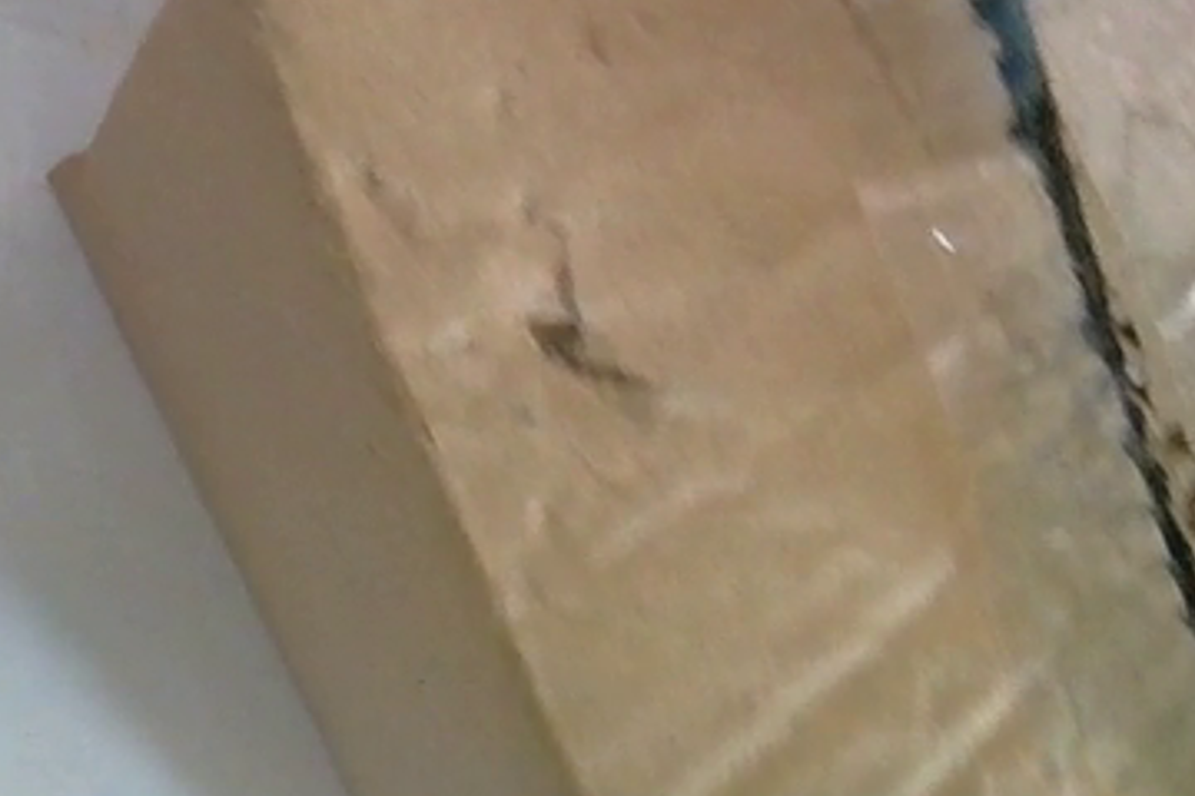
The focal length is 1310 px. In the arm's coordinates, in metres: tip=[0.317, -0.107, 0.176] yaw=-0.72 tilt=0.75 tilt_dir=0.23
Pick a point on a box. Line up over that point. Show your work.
Box: at (831, 247)
Where the gripper would land: (213, 539)
Gap right in the image: about 0.022 m
Gap up in the image: about 0.035 m
Image right, in the arm's axes = (cos(yaw), sin(yaw)) = (cos(-0.72), sin(-0.72)) = (0.752, -0.659)
Image up, in the arm's axes = (-sin(yaw), cos(yaw)) = (0.659, 0.752)
Move = gap right * image right + gap up * image up = 0.022 * (0.752, -0.659) + 0.035 * (0.659, 0.752) = (0.040, 0.012) m
Target = tip + move = (0.317, -0.107) + (0.040, 0.012) = (0.357, -0.095) m
Distance to move = sqrt(0.040^2 + 0.012^2) = 0.042 m
Lined up already (within 0.02 m)? 0.042 >= 0.02, so no
